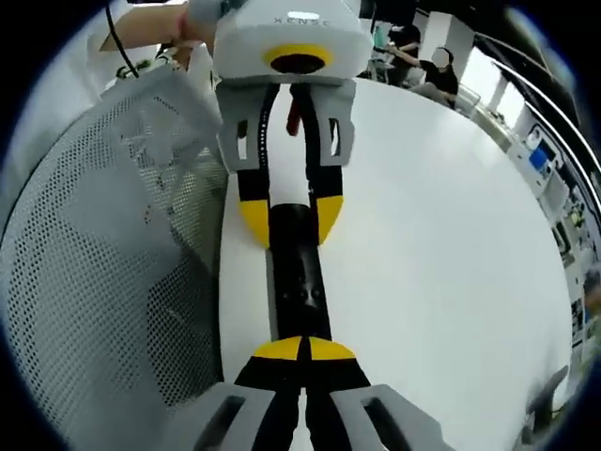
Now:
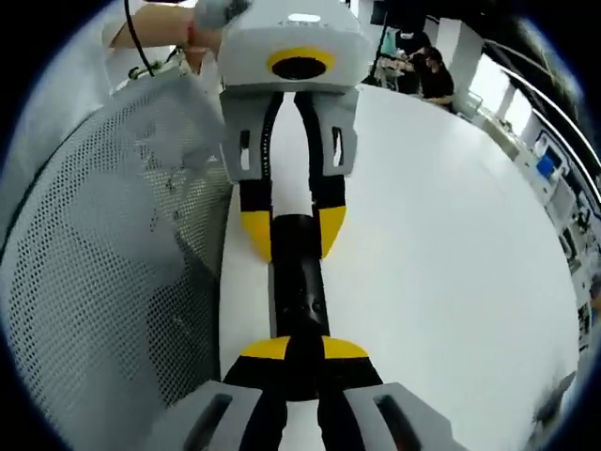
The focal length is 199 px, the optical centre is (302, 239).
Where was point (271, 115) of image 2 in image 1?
[268, 105]
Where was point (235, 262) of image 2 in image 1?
[233, 249]
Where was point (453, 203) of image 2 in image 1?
[447, 193]
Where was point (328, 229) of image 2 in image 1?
[325, 218]
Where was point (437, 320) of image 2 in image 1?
[434, 307]
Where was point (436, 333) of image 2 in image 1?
[433, 319]
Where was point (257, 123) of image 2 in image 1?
[254, 114]
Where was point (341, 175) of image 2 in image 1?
[338, 165]
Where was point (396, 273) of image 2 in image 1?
[393, 261]
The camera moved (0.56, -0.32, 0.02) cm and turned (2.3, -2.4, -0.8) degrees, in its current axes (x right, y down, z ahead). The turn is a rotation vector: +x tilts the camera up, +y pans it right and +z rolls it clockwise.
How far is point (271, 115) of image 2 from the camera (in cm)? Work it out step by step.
Match in image 1: (268, 105)
Lens distortion: too large to triangulate
Depth by eye ≈ 10.8 cm
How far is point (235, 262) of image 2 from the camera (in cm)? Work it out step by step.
Match in image 1: (233, 249)
Lens distortion: small
Corrected for the turn = (233, 249) rotated by (-2.3, 2.4, 0.8) degrees = (242, 256)
Parallax in x = 242 − 235 = 7 px, too small to triangulate
Depth by eye ≈ 16.2 cm
